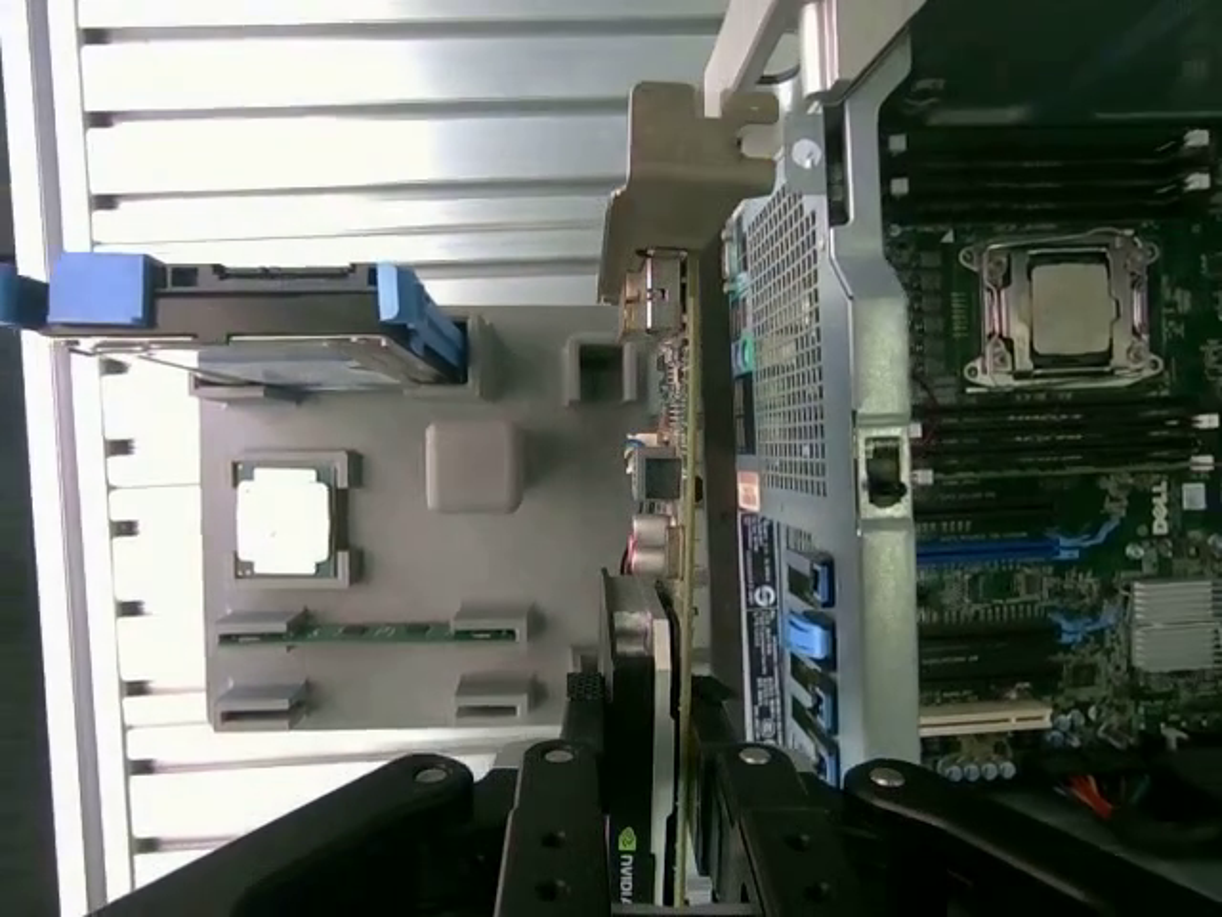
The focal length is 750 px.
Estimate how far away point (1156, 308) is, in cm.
37.1
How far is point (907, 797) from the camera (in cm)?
9.6
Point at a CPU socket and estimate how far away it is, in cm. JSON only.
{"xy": [1066, 310], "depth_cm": 36.2}
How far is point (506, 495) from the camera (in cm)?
23.4
